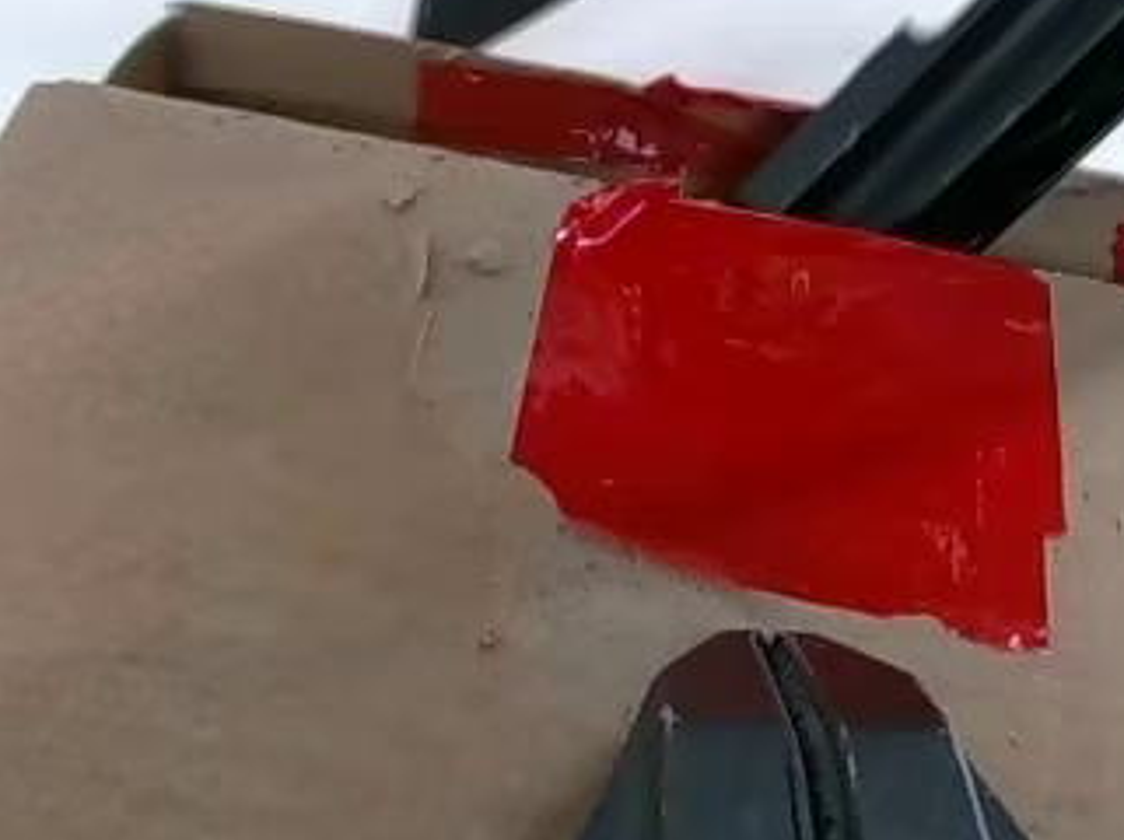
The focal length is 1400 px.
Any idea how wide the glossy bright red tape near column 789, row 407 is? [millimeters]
47

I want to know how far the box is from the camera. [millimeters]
95

